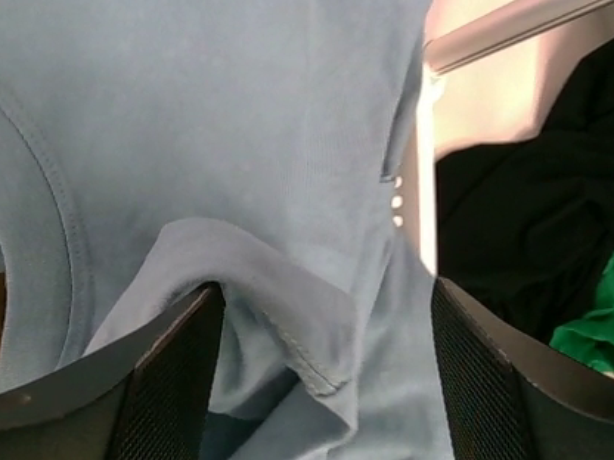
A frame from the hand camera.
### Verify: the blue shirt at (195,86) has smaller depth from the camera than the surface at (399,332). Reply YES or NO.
YES

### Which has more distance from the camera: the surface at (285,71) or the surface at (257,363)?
the surface at (285,71)

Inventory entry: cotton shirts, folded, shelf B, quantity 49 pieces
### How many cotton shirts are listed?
The entry lists 49 pieces.

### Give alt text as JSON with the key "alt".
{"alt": "Two dark ridged gripper fingers over a folded grey-blue garment, with black and green material at the right"}

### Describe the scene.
A grey-blue garment with visible stitched seams fills most of the view, with part of it folded over near the bottom. Two dark, ridged gripper fingers reach in from the bottom edge. On the right are a pale frame or edge, some black fabric and a bit of bright green material.

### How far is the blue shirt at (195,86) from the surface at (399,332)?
approx. 6.1 inches

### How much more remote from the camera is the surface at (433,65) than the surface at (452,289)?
approx. 9.7 inches

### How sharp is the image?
Slightly soft and grainy

